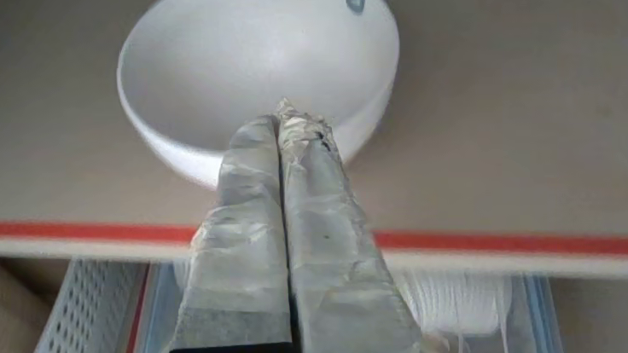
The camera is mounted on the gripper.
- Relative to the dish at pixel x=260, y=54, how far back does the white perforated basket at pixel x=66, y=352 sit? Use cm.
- 21.0 cm
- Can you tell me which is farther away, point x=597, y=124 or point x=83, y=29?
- point x=83, y=29
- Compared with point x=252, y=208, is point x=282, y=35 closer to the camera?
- nope
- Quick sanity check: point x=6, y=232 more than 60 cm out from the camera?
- nope
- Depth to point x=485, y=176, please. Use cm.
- 25.6 cm
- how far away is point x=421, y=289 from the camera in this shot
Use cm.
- 45.6 cm
